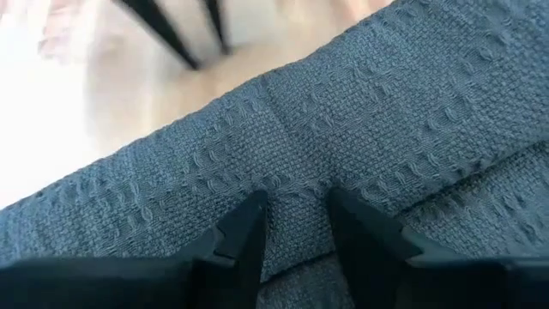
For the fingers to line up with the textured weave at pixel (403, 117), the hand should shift 3.9 cm to the right.
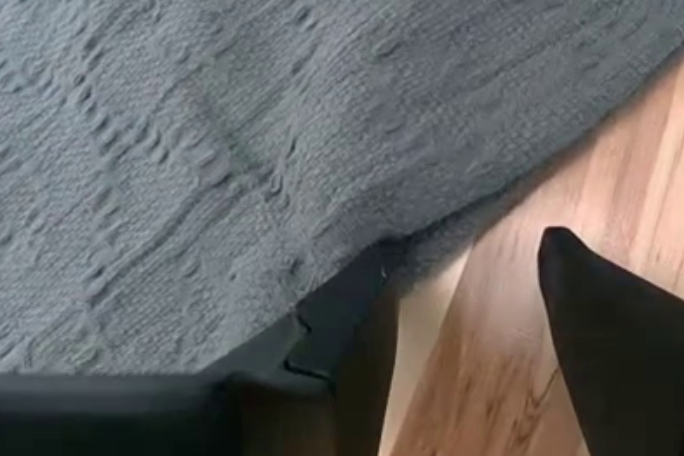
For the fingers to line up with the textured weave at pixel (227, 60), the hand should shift 6.3 cm to the left.
